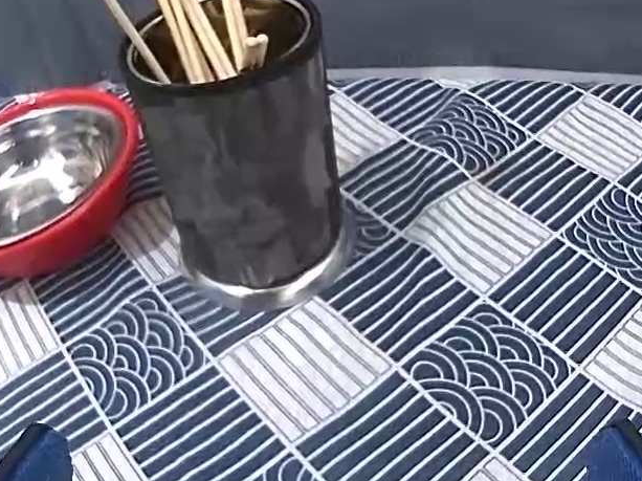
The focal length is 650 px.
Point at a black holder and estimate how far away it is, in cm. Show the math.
Pixel: (244, 150)
Endpoints: (160, 179), (331, 126)
Size in pixels = sqrt((331 - 160)**2 + (179 - 126)**2) = 179 px
Real size ~ 9.4 cm
Distance from the camera = focal length * real size / size in pixels = 650 * 9.4 / 179 = 34.1 cm
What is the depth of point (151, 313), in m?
0.397
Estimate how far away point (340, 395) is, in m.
0.350
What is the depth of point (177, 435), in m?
0.343
